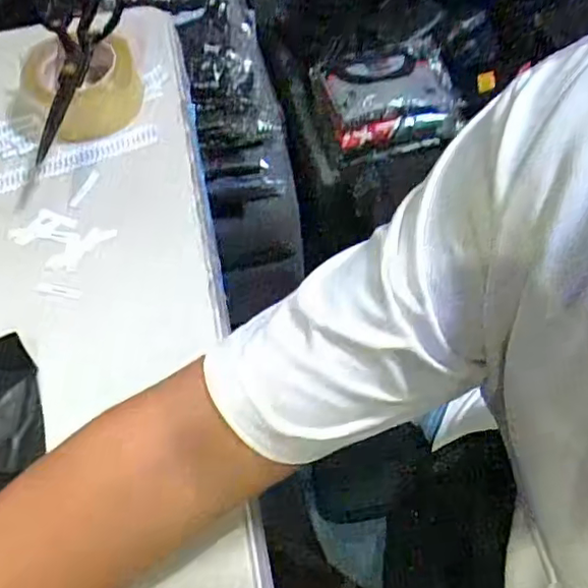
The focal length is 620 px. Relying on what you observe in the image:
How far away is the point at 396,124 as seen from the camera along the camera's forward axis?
1.127 m

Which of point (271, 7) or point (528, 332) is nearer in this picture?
point (528, 332)

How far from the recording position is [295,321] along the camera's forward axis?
1.041ft

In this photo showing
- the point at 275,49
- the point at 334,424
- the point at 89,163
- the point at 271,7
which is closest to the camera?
the point at 334,424

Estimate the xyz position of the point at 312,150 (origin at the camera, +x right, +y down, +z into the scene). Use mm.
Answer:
(32, -244, 1050)

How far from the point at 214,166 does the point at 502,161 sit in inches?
28.07

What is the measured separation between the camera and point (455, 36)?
1177 millimetres

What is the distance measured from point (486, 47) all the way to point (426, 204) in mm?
1120

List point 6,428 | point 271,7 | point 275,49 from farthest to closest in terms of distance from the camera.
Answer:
point 275,49, point 271,7, point 6,428

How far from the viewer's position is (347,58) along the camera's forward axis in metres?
1.103

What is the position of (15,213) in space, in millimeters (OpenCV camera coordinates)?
(-263, -77, 588)

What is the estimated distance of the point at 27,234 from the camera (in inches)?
22.58

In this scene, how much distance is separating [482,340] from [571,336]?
0.048 meters

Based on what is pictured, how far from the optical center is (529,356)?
281 mm

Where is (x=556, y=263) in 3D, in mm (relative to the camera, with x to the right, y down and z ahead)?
(108, -12, 255)

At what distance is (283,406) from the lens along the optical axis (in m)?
0.310

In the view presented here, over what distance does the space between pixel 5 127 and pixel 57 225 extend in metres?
0.135

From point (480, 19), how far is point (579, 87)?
1085mm

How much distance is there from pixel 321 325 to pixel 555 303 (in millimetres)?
107

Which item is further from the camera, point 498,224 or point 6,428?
point 6,428

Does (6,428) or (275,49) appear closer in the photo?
(6,428)

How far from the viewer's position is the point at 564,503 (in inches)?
12.68

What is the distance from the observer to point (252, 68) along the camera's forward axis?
0.915m
